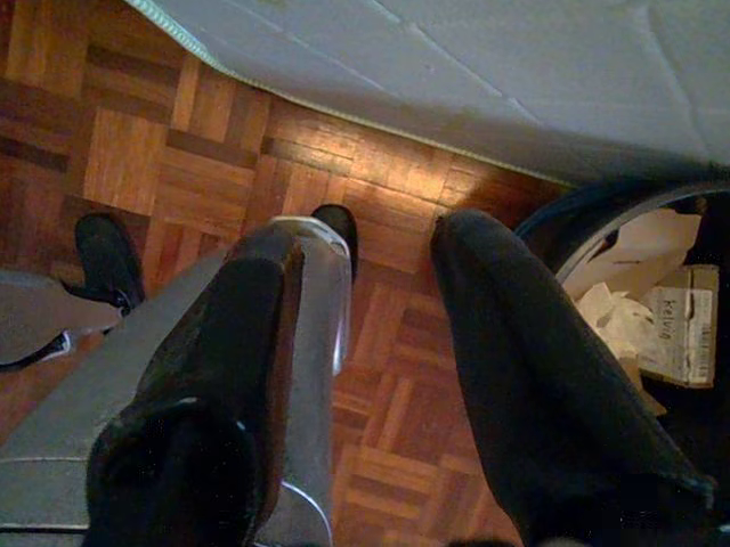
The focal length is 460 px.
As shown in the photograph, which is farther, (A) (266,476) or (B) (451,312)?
(B) (451,312)

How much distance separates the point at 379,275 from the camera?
65.0 cm

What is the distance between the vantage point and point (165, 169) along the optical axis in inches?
24.28

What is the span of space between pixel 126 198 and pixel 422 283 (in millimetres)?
425

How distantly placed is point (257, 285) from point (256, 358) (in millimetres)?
13

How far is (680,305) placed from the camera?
472mm

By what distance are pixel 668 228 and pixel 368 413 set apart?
0.465m

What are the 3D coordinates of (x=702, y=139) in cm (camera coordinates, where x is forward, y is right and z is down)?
(28.3, 21.1, -8.3)

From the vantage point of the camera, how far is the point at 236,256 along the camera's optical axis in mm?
77

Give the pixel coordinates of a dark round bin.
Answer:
[570, 222]

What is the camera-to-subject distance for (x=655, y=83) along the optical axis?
224 millimetres

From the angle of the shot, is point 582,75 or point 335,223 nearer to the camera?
point 582,75

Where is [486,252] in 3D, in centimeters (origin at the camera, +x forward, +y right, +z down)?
(7.6, 2.0, -0.3)

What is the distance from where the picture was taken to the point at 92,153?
0.613 m

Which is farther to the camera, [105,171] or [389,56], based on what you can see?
[105,171]

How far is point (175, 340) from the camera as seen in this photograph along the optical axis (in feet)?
0.214

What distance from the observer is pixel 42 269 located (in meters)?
0.646

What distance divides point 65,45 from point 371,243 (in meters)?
0.468
